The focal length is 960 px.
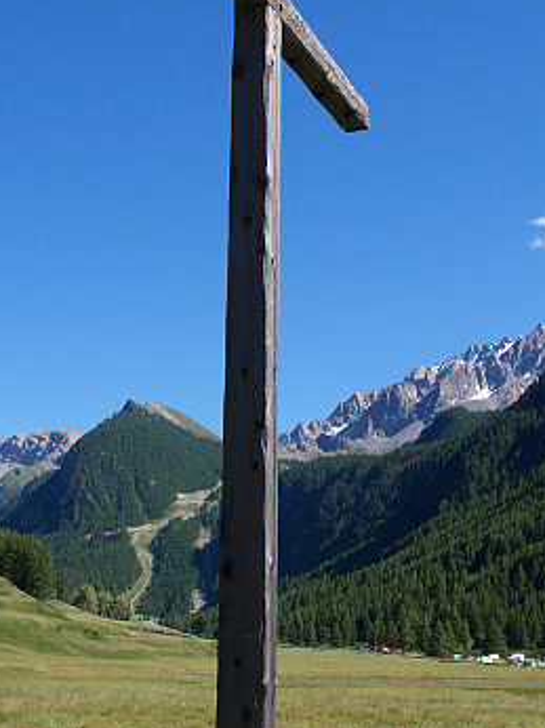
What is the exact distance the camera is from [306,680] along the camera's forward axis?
76.7 m

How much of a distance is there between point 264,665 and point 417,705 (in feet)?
149

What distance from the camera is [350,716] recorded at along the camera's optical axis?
37096 mm

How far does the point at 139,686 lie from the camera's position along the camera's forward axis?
57.9m

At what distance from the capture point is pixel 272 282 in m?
5.43

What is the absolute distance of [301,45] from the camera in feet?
20.1

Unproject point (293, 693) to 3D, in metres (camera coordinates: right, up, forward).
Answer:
(1.30, -18.84, 56.33)

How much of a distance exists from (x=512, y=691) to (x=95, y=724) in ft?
177

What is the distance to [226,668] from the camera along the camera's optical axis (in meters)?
5.12

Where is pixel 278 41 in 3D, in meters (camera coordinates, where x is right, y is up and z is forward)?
(0.04, 2.00, 5.80)

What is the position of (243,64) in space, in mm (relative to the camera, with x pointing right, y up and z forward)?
(-170, 1801, 5647)

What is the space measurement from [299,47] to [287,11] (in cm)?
32

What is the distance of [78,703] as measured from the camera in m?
38.2

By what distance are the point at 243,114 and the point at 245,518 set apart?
2.33m

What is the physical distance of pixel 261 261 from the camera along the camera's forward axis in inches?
213

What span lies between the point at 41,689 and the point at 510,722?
24558mm

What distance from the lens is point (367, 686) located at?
69.2 m
